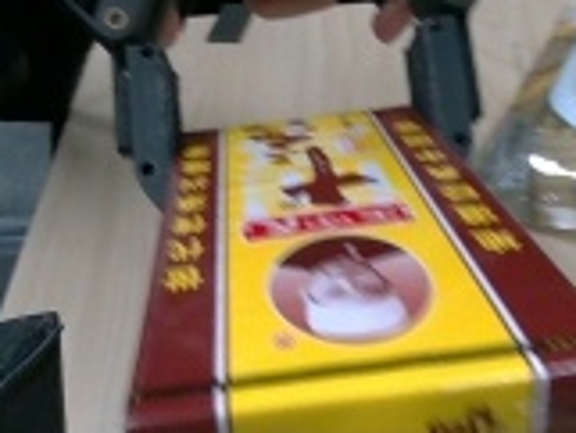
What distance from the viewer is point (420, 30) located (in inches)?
7.25

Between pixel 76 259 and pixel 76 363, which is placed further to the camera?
pixel 76 259

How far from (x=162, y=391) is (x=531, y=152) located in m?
0.291

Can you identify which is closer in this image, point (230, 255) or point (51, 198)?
point (230, 255)

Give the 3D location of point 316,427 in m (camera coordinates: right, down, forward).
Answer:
(0.003, 0.024, 0.087)

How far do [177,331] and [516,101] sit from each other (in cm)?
31.3

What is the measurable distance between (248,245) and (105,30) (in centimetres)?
8.3

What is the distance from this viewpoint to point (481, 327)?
0.315ft

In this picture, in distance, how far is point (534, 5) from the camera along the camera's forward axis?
48.9 centimetres

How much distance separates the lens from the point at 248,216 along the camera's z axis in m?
0.135

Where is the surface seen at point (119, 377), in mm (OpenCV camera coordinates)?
(-65, 63, 298)

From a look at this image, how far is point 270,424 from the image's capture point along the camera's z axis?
3.42 inches

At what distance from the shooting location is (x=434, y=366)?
0.295 feet

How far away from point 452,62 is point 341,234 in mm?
73

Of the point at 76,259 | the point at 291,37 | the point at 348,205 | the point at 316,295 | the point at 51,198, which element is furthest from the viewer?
the point at 291,37

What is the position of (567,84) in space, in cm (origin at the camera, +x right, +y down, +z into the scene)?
(12.9, -6.1, 36.8)

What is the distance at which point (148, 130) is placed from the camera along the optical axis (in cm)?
17.7

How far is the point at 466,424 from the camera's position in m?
0.088

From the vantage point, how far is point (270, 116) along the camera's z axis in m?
0.427

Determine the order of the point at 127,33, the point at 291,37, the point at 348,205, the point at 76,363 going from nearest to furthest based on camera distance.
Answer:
the point at 348,205, the point at 127,33, the point at 76,363, the point at 291,37

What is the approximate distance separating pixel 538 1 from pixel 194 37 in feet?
0.698

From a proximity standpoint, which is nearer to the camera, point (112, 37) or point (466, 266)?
point (466, 266)
